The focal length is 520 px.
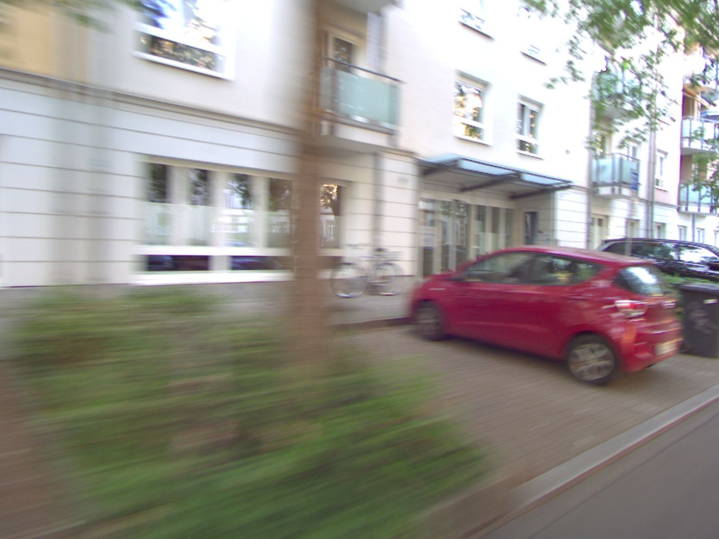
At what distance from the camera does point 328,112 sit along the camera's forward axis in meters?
2.94

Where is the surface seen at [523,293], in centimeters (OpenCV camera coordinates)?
(205, 29, 650)

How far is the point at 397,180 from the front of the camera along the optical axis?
11.6 meters

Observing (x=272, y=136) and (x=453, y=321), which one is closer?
(x=453, y=321)

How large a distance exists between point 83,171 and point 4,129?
3.52ft

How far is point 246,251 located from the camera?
943 centimetres

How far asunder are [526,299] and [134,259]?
19.1 ft

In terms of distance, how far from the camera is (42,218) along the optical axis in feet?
23.4

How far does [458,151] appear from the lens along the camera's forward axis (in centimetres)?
1304

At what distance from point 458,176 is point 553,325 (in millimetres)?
8516

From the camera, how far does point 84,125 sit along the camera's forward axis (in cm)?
738

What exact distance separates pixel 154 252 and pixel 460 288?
488 cm

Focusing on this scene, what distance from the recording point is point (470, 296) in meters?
7.09

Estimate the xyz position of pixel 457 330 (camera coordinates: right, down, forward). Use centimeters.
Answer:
(136, 82, 726)

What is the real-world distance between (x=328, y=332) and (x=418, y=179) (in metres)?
7.67

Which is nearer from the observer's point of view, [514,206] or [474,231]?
[474,231]

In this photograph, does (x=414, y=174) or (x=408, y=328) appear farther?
(x=414, y=174)

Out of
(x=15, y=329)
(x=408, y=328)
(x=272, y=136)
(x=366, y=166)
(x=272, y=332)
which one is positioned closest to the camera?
(x=15, y=329)

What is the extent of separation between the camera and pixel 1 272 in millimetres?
6868

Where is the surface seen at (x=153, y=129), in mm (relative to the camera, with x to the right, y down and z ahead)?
(-3261, -2134, 8043)

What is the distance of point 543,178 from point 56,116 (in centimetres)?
1316

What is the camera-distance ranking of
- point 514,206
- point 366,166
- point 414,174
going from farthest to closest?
point 514,206, point 414,174, point 366,166

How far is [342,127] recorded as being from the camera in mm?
3014
